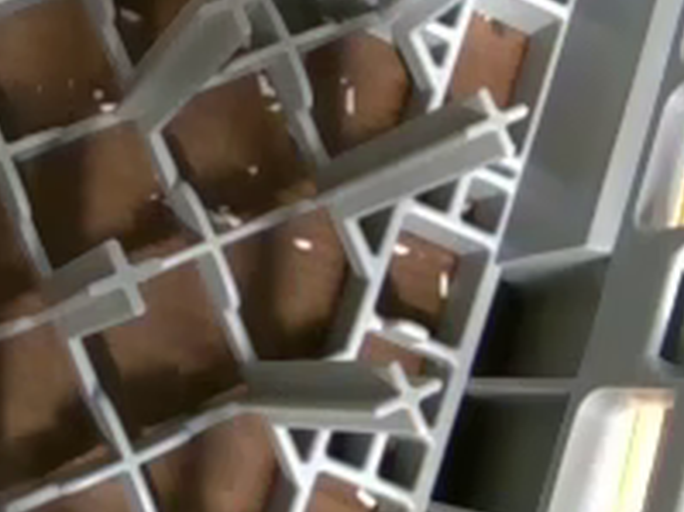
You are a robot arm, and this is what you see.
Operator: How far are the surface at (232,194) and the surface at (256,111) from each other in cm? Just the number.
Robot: 2.3
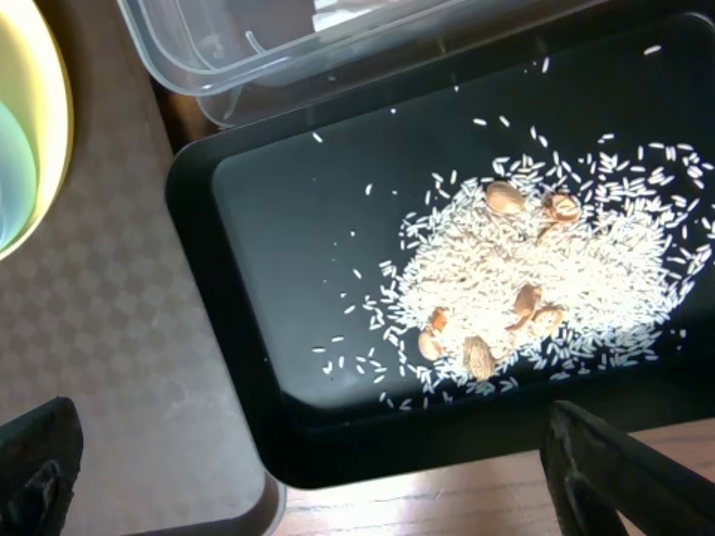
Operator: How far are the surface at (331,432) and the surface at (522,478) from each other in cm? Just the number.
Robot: 11.6
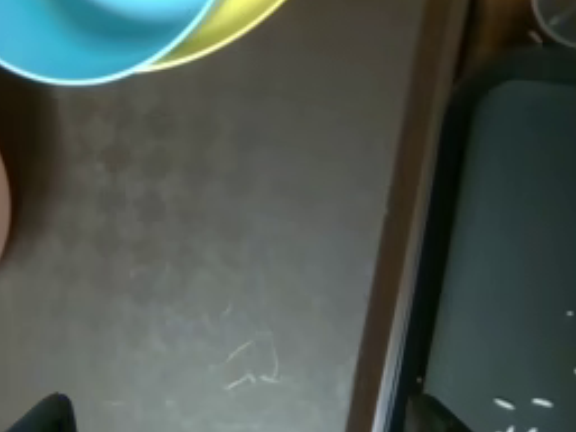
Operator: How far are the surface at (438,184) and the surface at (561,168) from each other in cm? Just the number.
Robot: 4.1
